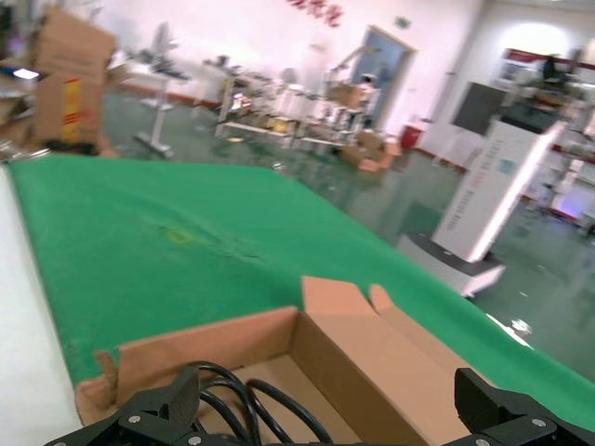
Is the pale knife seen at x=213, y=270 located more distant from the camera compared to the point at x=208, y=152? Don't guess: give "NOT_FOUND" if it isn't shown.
NOT_FOUND
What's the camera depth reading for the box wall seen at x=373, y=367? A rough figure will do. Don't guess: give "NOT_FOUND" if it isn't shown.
Around 0.3 meters
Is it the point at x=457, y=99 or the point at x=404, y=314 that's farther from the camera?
The point at x=457, y=99
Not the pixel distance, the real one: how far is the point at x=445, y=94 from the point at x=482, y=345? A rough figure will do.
Around 6.6 meters
